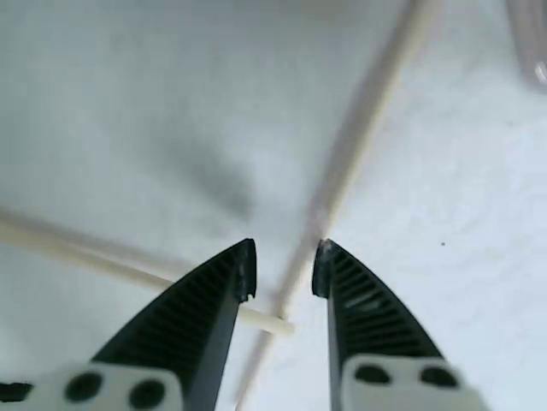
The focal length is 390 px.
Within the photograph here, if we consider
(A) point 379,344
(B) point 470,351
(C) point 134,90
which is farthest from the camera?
(B) point 470,351

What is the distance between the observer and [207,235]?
0.468 feet

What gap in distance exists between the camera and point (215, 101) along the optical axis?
122 millimetres

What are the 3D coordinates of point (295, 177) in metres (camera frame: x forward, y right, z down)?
(0.132, 0.009, -0.007)

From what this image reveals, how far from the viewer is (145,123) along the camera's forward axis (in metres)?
0.125

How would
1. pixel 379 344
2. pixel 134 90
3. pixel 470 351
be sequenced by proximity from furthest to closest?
1. pixel 470 351
2. pixel 134 90
3. pixel 379 344

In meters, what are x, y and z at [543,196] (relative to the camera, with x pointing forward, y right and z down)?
(0.129, 0.091, -0.001)

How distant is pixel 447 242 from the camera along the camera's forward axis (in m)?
0.139

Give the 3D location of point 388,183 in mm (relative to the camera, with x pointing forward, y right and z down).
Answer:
(130, 40, -5)

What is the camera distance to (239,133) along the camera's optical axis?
126 millimetres

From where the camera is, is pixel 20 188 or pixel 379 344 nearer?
pixel 379 344

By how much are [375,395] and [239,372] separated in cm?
11.1

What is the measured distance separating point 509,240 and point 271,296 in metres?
0.089

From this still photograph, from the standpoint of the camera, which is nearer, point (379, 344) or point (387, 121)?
point (379, 344)

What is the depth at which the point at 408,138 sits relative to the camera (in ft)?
0.403

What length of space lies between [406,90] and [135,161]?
0.090m

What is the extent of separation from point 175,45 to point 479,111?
0.307ft

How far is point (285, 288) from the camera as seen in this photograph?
0.500 ft

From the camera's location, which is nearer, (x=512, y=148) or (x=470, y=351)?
(x=512, y=148)

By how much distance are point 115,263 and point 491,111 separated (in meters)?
0.140

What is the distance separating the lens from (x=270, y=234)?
14.2 centimetres

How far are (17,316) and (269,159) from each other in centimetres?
12.7

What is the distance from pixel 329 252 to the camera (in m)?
0.120
